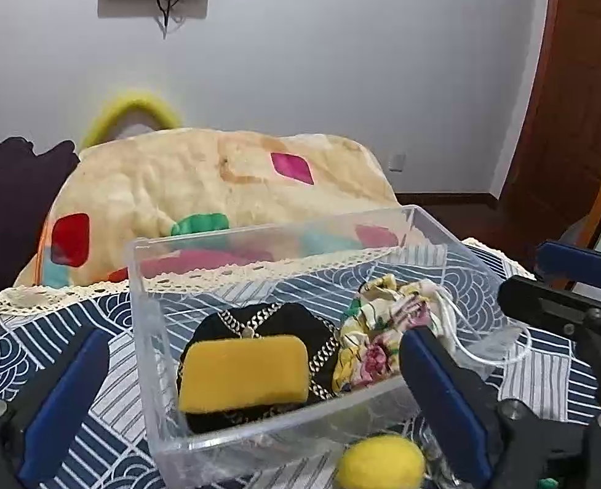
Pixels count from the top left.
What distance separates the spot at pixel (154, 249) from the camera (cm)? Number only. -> 25.2
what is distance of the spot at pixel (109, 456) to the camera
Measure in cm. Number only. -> 18.5
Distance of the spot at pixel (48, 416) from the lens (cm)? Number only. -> 6.4
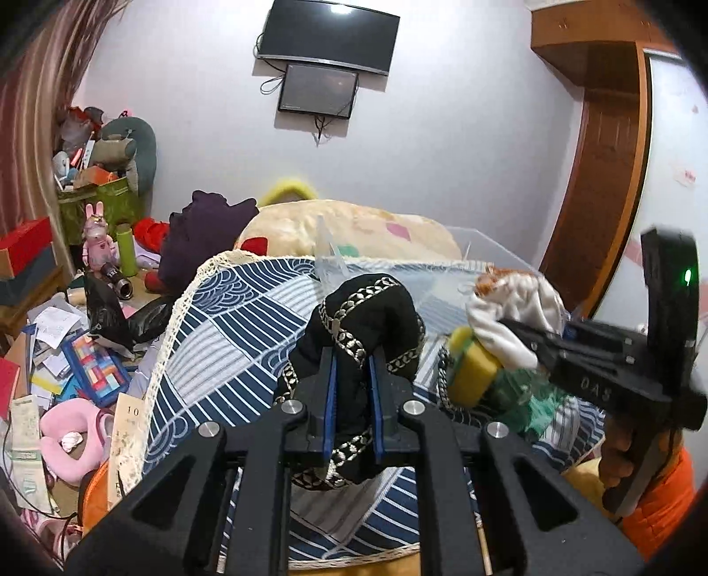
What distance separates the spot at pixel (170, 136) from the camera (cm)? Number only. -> 113.3
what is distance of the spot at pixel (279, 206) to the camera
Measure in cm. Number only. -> 84.0
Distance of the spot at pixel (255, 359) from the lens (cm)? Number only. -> 21.8
